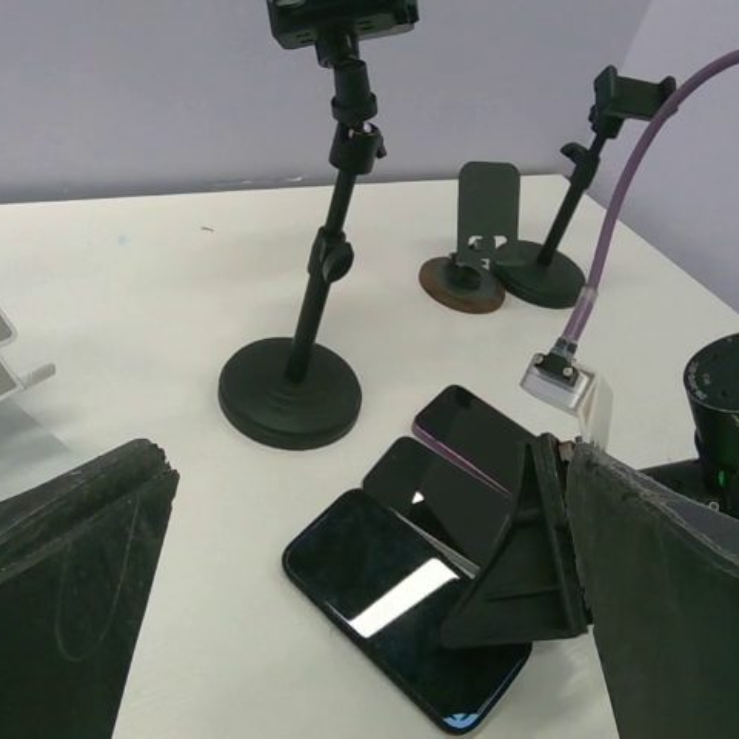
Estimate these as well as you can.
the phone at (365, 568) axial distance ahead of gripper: 9.1 centimetres
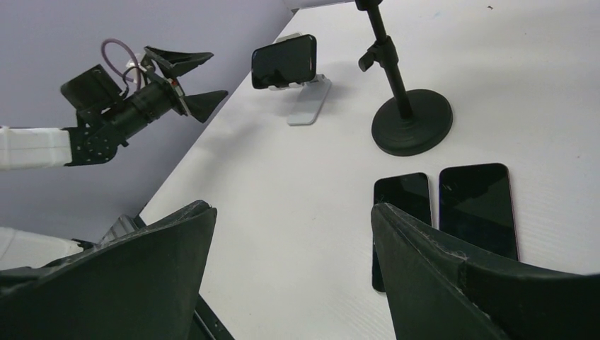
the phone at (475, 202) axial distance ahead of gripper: 10.3 centimetres
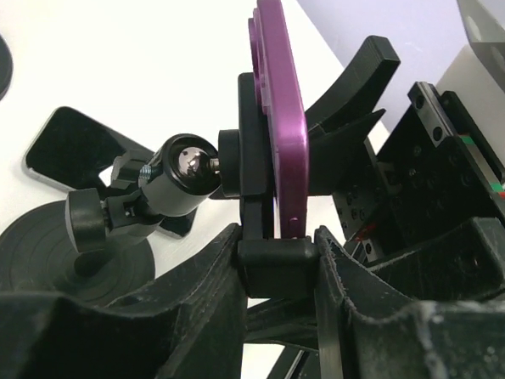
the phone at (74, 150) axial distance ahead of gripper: 13.3 centimetres
